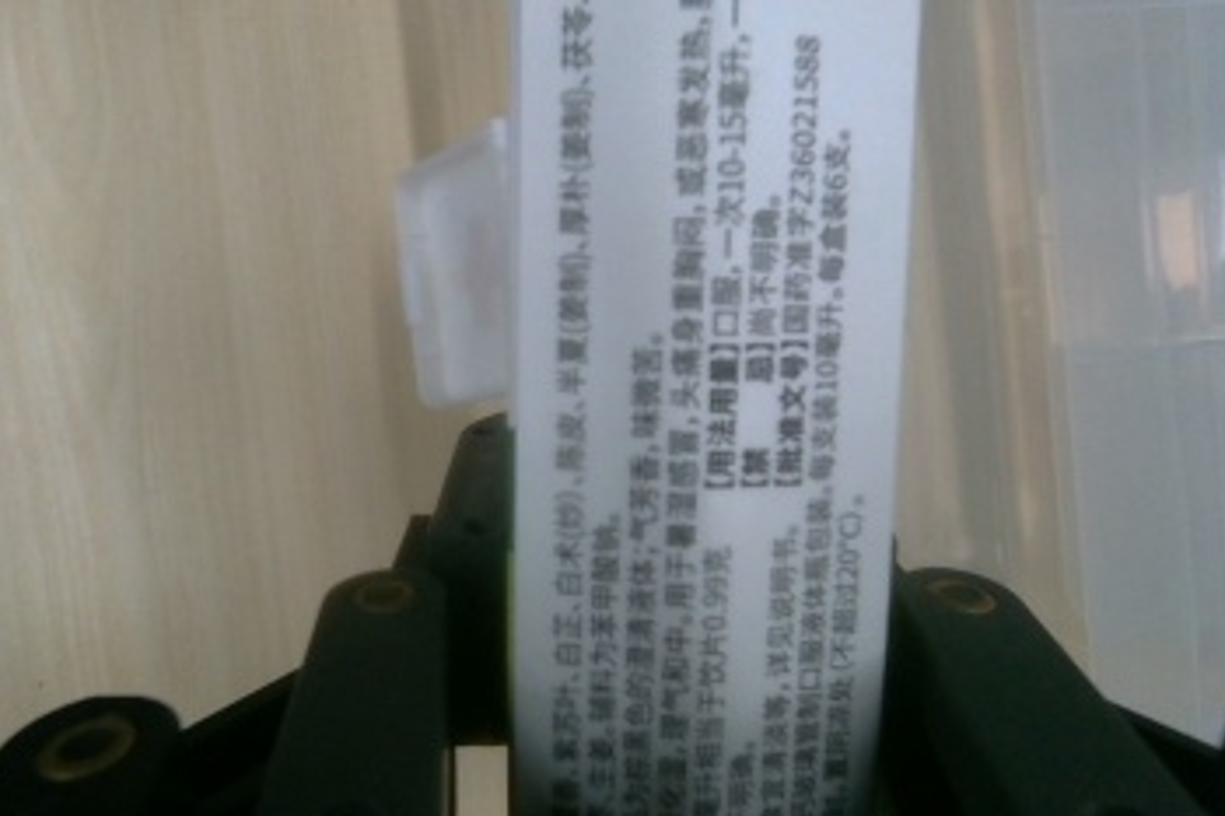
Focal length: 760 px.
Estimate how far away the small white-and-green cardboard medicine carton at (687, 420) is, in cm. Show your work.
Physical span ≈ 3.2 cm
Endpoints: (512, 420), (897, 420)
Span in the image = 897 − 512 = 385 px
Depth = focal length × physical span / span in the image = 760 × 3.2 / 385 = 6.3 cm
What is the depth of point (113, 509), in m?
0.27
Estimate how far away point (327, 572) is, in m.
0.28
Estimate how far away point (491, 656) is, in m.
0.08
